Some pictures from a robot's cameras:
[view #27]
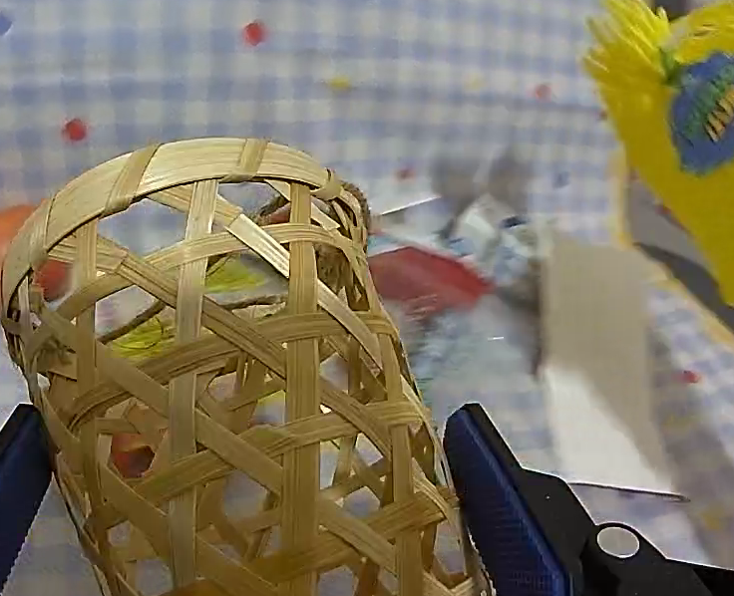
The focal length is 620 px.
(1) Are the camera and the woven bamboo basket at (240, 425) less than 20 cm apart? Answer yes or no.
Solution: Yes
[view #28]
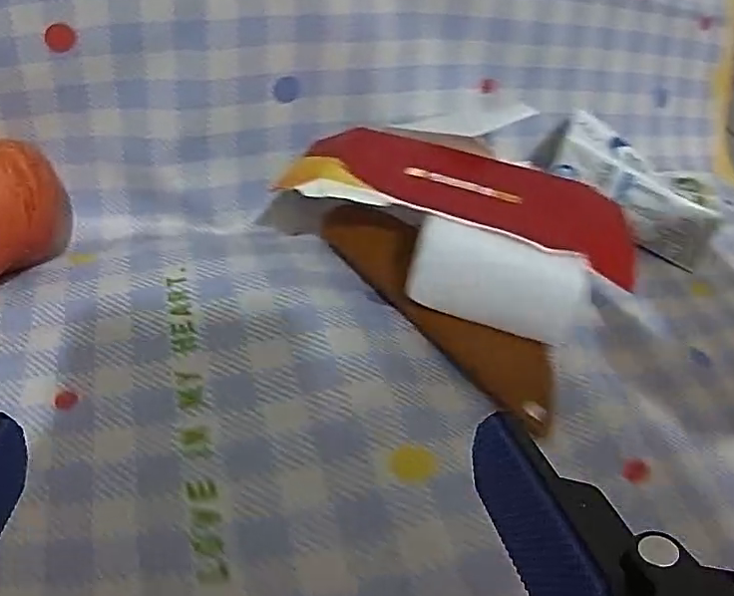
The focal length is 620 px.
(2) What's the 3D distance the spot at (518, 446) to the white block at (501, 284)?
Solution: 13.7 cm
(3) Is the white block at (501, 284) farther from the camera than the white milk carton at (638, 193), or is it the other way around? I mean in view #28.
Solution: The white milk carton
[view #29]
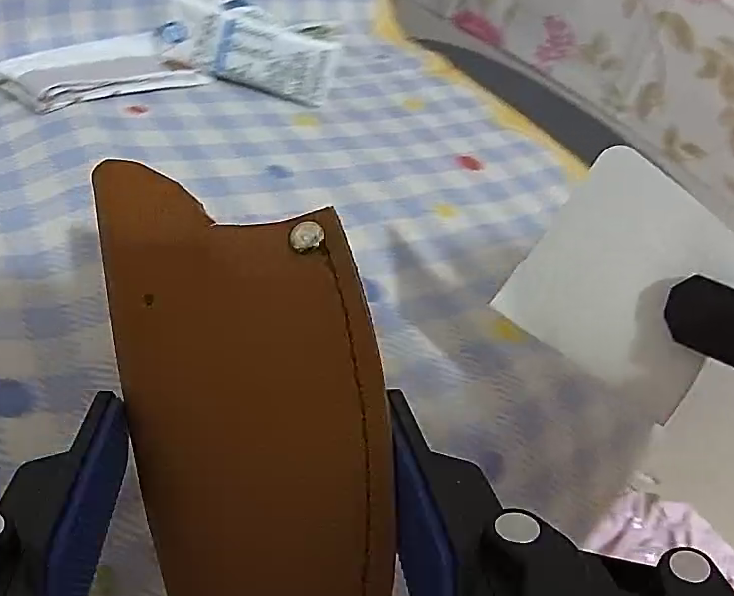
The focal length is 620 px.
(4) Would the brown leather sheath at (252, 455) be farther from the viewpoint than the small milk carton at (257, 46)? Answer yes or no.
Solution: No
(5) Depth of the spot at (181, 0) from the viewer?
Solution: 31.4 cm
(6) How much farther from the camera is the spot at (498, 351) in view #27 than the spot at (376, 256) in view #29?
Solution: 12.3 cm
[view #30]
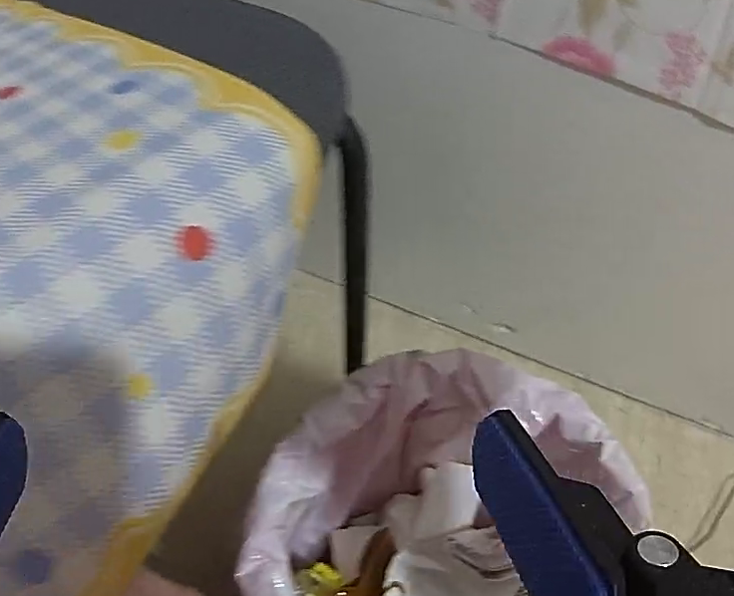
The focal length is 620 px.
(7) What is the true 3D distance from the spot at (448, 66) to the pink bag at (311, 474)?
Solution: 41.7 cm
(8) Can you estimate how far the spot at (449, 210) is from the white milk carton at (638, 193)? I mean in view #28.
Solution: 14.1 cm
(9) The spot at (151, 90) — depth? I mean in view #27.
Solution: 34.0 cm
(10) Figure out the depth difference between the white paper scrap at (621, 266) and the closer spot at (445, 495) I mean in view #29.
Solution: 7.0 cm
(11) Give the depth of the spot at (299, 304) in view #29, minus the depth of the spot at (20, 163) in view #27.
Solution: -21.5 cm
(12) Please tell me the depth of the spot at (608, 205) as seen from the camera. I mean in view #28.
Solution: 28.3 cm
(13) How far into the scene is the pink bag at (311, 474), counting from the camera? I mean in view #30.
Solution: 38.9 cm
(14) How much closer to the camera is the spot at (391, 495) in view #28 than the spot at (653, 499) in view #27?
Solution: 11.5 cm
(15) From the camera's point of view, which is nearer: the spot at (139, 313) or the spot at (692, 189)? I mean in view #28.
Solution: The spot at (139, 313)
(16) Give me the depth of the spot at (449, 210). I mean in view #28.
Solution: 24.7 cm
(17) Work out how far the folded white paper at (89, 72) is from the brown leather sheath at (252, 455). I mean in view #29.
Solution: 27.2 cm
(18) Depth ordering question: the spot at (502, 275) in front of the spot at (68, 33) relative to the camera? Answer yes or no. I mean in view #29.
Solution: Yes
